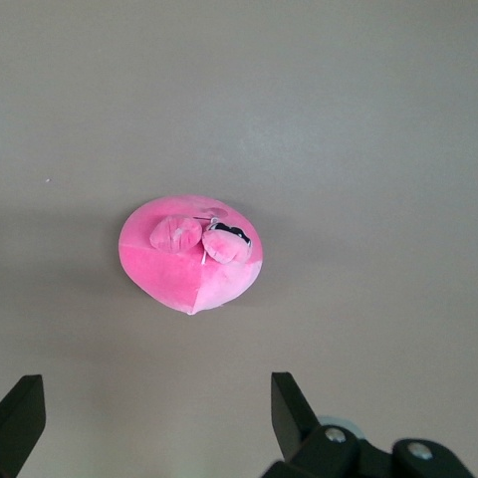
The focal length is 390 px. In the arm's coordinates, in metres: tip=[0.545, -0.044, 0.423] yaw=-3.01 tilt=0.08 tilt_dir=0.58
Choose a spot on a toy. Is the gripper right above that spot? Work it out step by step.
Toy: at (191, 259)
Going straight down, the gripper lands at: (188, 259)
Error right in the image ~ 0.004 m
Error up in the image ~ -0.001 m
Image right, in the arm's axes = (cos(yaw), sin(yaw)) = (cos(-3.01), sin(-3.01)) = (-0.991, -0.131)
Image up, in the arm's axes = (-sin(yaw), cos(yaw)) = (0.131, -0.991)
Move = error right * image right + error up * image up = 0.004 * (-0.991, -0.131) + (-0.001) * (0.131, -0.991) = (-0.004, 0.000) m
Target = tip + move = (0.545, -0.044) + (-0.004, 0.000) = (0.541, -0.044) m
Distance to move = sqrt((-0.004)**2 + 0.000**2) = 0.004 m
Lined up (within 0.02 m)? 0.004 < 0.02, so yes
